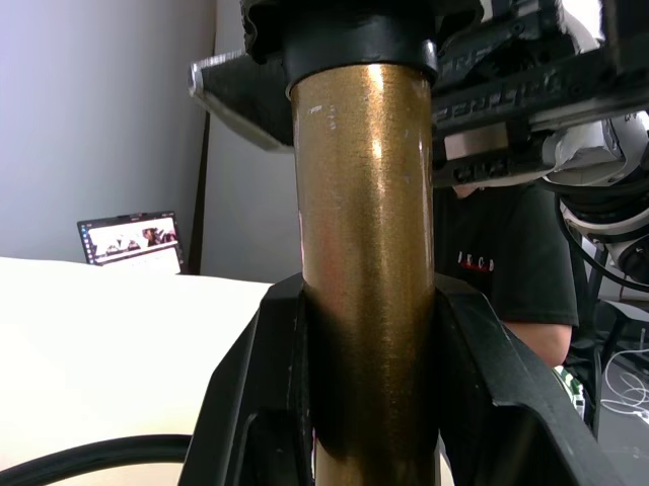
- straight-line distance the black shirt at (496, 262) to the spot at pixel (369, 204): 74 cm
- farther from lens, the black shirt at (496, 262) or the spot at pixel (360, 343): The black shirt at (496, 262)
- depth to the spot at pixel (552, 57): 10 cm
